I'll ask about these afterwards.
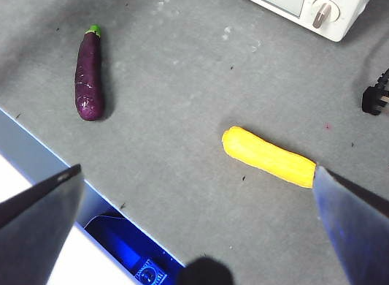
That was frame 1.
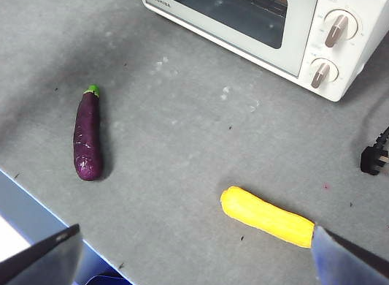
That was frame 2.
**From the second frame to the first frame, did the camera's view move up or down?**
down

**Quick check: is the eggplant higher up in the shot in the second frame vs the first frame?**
no

